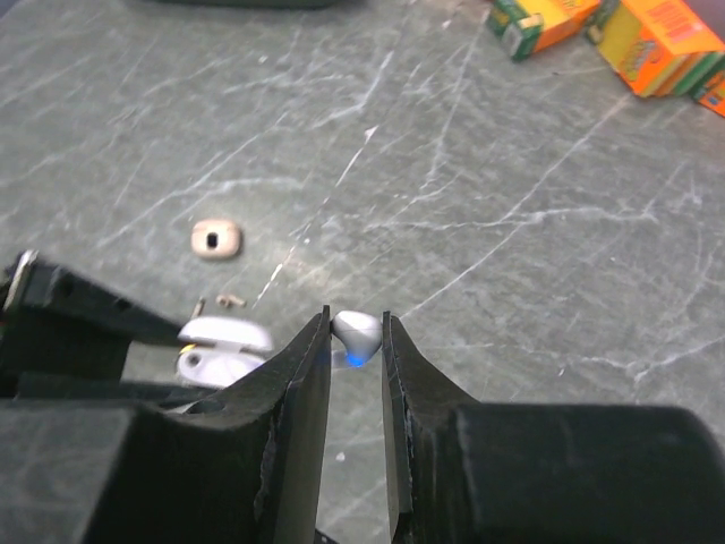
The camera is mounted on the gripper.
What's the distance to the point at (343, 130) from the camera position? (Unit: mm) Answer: The depth of the point at (343, 130) is 565 mm.
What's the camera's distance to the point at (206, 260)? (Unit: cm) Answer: The distance from the camera to the point at (206, 260) is 52.2 cm.
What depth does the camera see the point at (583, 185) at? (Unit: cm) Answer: The camera sees the point at (583, 185) at a depth of 55.7 cm.
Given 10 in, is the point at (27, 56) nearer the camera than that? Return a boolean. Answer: False
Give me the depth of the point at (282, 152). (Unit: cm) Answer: The estimated depth of the point at (282, 152) from the camera is 55.6 cm.
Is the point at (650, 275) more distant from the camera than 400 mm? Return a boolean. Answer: True
